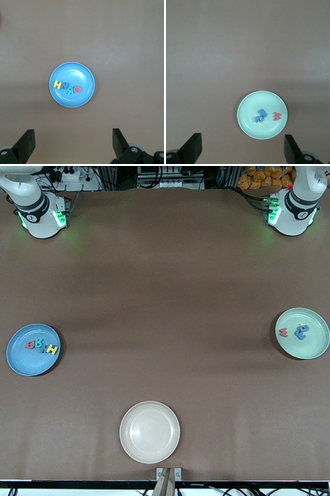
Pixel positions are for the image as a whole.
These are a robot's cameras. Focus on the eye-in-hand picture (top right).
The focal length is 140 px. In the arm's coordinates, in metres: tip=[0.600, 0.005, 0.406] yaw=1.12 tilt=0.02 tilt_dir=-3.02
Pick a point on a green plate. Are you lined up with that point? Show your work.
Green plate: at (251, 107)
Going straight down, the gripper lands at: (250, 96)
Error right in the picture ≈ 0.001 m
Error up in the picture ≈ -0.046 m
Picture right, in the arm's axes = (cos(yaw), sin(yaw)) = (cos(1.12), sin(1.12)) = (0.436, 0.900)
Picture up, in the arm's axes = (-sin(yaw), cos(yaw)) = (-0.900, 0.436)
Move = error right × picture right + error up × picture up = 0.001 × (0.436, 0.900) + (-0.046) × (-0.900, 0.436) = (0.042, -0.019) m
New position = tip + move = (0.600, 0.005) + (0.042, -0.019) = (0.642, -0.014) m
Length of the move = √(0.042² + (-0.019)²) = 0.046 m
Lined up (within 0.02 m)? 0.046 ≥ 0.02, so no
